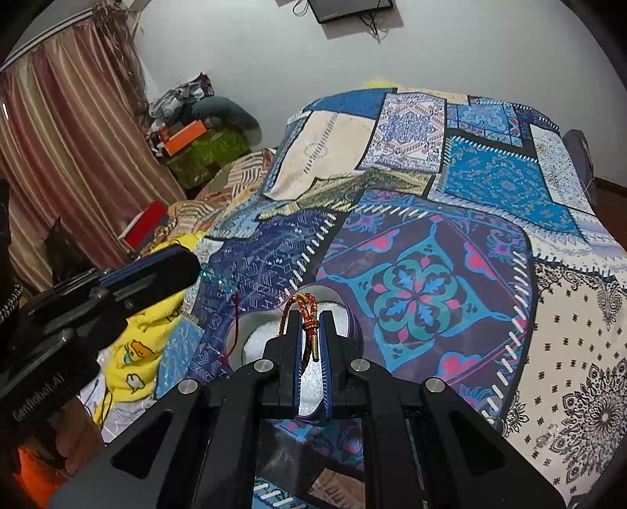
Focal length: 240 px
lens-to-spot at column 144, row 143 distance ... 1359 mm
further back: the spot at column 124, row 137 or the spot at column 306, row 210 ... The spot at column 124, row 137
the spot at column 205, row 324 observed depth ... 272 mm
the spot at column 209, row 271 depth from viewpoint ... 336 mm
the spot at column 414, row 393 or the spot at column 244, row 143 nearer camera ... The spot at column 414, row 393
